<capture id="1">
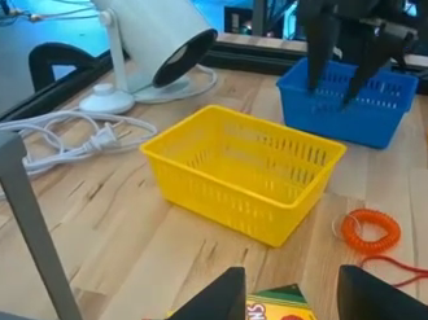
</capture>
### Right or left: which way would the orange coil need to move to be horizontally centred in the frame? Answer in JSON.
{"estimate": "left"}

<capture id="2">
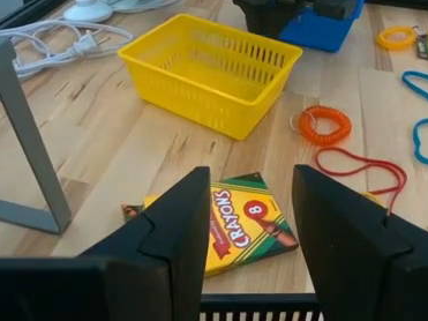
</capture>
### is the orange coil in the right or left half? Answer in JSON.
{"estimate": "right"}

